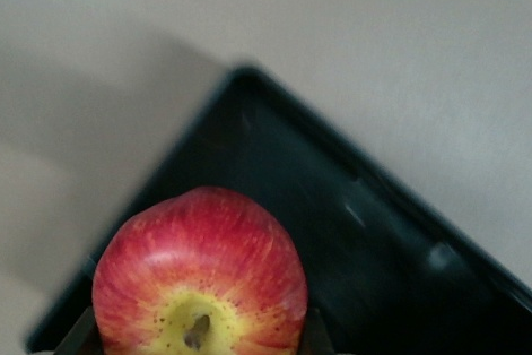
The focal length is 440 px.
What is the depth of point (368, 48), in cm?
33.4
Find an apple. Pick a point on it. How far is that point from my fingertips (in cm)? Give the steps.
Where the fingertips would meet: at (202, 341), depth ≈ 16.4 cm
Apple: at (199, 280), depth ≈ 12.9 cm
Ahead = object depth - fingertip depth = 12.9 - 16.4 = -3.5 cm
Right of the fingertips ≈ 0.1 cm
Down from the fingertips ≈ -3.1 cm
Distance = √(ahead² + right² + down²) = √((-3.5)² + 0.1² + (-3.1)²) = 4.7 cm
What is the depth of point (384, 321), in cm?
39.8
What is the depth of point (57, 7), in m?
0.322
